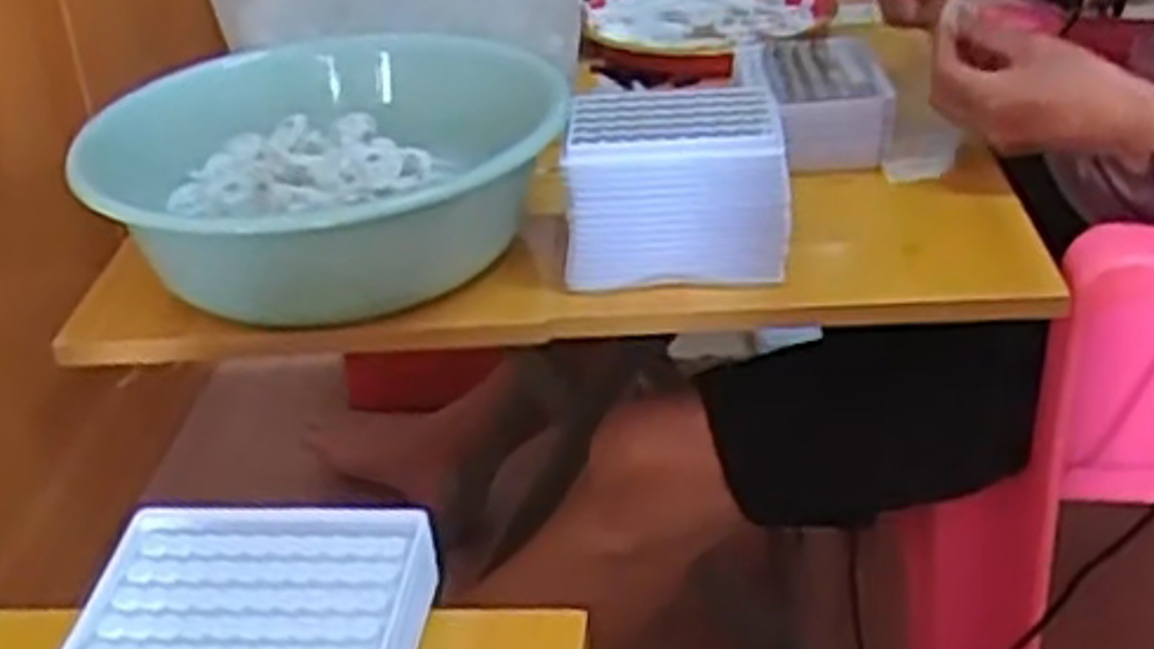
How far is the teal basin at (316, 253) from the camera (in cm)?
87.9
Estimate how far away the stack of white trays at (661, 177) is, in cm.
84.1
